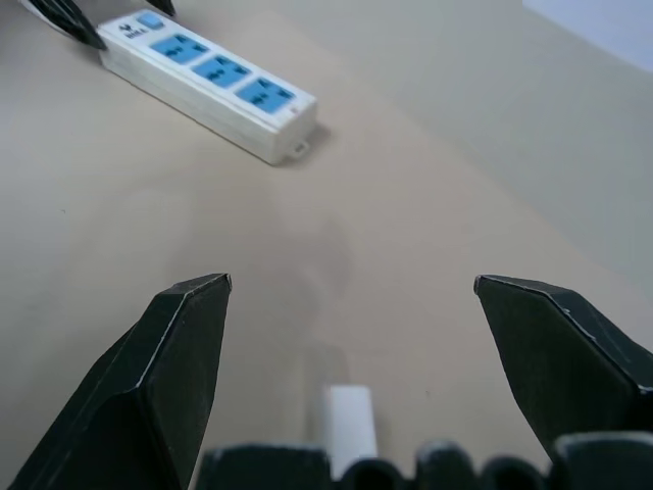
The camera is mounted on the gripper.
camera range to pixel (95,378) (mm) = 60
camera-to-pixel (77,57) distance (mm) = 320
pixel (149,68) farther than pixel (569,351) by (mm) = 216
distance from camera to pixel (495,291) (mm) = 96
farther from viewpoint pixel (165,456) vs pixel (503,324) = pixel (503,324)
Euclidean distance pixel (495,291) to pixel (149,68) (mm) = 284
